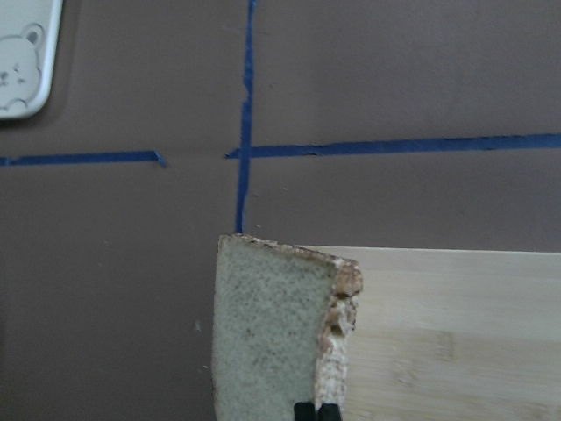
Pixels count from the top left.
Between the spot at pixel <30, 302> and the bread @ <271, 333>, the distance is 356 mm.
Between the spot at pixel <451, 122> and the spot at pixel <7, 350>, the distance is 489 mm.
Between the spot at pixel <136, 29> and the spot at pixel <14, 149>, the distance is 203 mm.
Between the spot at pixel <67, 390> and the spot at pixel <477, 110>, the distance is 446 mm.
